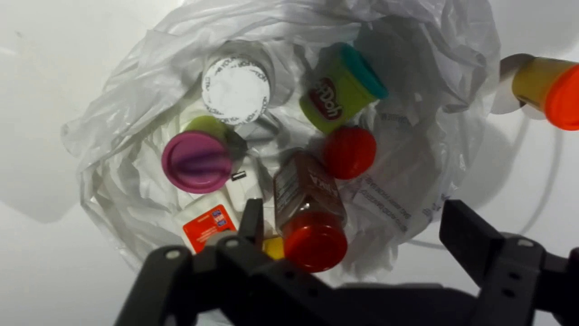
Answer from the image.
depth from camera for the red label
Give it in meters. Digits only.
0.290
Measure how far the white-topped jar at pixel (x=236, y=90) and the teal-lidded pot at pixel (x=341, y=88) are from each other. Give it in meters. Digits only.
0.081
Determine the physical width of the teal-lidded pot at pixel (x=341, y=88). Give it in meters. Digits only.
0.058
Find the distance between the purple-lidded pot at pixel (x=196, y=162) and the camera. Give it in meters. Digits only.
0.248
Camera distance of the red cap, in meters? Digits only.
0.222
